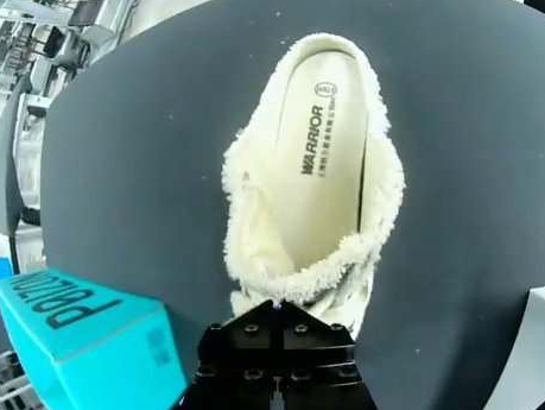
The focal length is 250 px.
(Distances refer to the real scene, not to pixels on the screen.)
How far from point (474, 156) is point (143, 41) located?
41.8 cm

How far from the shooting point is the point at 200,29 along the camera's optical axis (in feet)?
0.77

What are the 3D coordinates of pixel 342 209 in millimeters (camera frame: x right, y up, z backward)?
(41, -3, -144)

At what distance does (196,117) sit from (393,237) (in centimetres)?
21.4

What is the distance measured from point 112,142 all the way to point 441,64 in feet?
1.26

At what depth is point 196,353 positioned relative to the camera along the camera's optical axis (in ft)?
0.81

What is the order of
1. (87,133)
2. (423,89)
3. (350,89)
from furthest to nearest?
1. (87,133)
2. (423,89)
3. (350,89)

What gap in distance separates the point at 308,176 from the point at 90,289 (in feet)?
1.10

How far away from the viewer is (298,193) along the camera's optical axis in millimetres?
153

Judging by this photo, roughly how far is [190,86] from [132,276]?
236 mm

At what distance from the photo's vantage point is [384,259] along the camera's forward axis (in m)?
0.19

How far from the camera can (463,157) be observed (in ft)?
0.53

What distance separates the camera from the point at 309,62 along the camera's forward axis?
0.514 ft

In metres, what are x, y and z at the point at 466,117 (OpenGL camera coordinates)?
(0.165, 0.077, -0.158)

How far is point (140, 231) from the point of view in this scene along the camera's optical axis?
0.864 ft

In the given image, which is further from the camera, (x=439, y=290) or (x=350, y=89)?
(x=439, y=290)

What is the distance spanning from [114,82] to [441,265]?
0.45m

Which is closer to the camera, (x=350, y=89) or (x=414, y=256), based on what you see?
(x=350, y=89)

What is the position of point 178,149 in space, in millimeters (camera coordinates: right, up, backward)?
(-97, 58, -243)

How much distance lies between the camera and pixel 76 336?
149 mm

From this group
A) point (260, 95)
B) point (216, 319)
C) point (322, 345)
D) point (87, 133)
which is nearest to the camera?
point (322, 345)

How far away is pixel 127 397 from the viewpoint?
162 millimetres

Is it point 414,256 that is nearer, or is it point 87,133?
point 414,256
